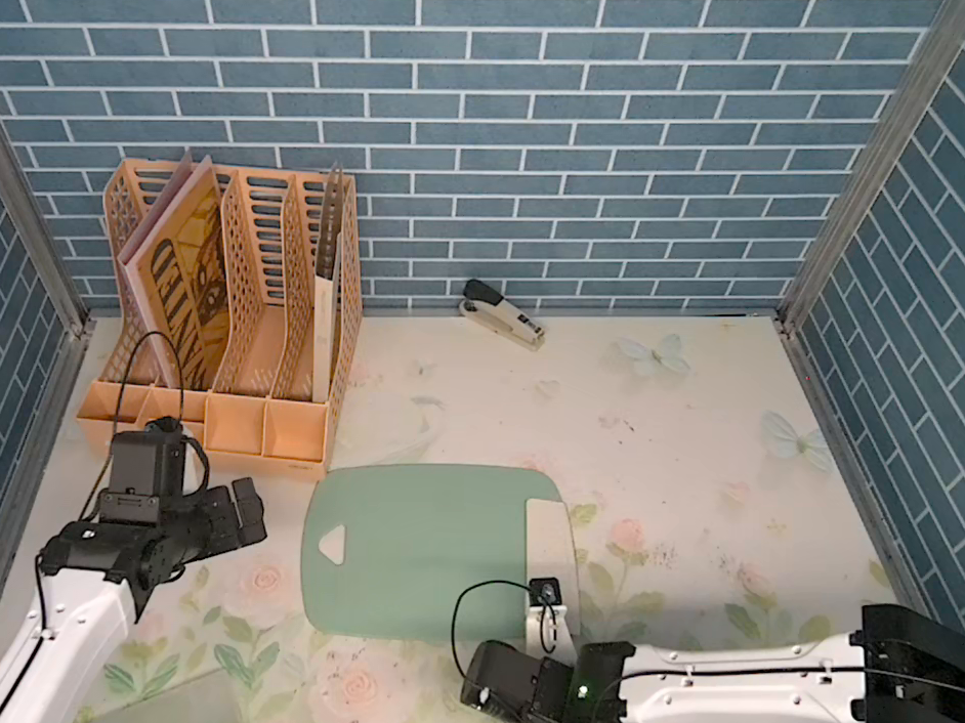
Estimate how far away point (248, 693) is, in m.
0.855
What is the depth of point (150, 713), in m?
0.828
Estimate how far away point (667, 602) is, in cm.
92.4
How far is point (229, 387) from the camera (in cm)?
109.8
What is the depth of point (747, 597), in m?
0.933
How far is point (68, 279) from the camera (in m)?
1.202
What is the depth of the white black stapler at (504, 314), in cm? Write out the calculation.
Opposite edges: (463, 294), (546, 335)
Actual size: about 14.8 cm
Size in the image = sqrt((546 - 463)^2 + (335 - 294)^2) = 93 px
Focal length: about 750 px
Distance from the camera = focal length * actual size / size in the image = 750 * 14.8 / 93 = 119.4 cm
